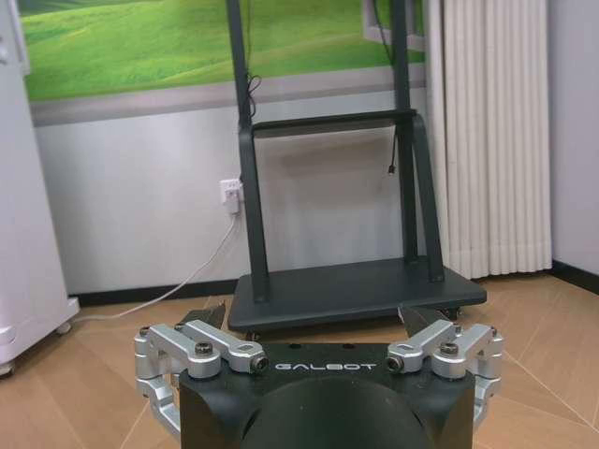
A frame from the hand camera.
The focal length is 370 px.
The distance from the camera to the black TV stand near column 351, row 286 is 1117 millimeters.
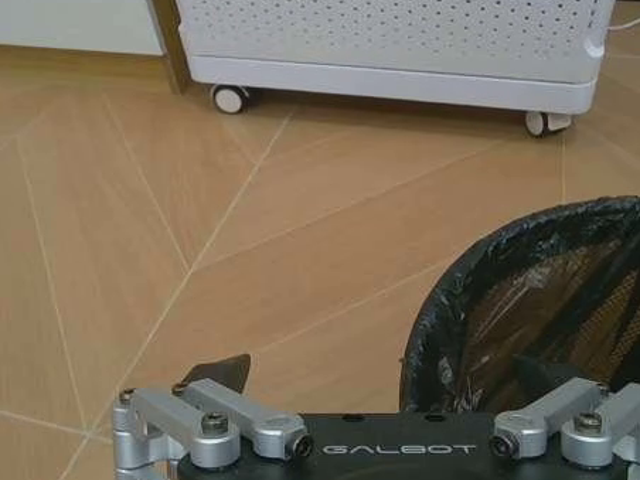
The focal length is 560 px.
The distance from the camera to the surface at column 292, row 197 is 717 millimeters.
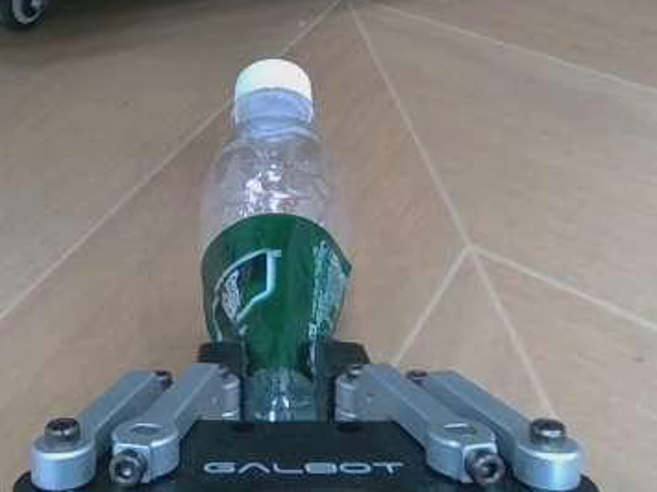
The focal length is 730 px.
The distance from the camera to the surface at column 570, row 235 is 318 millimeters.
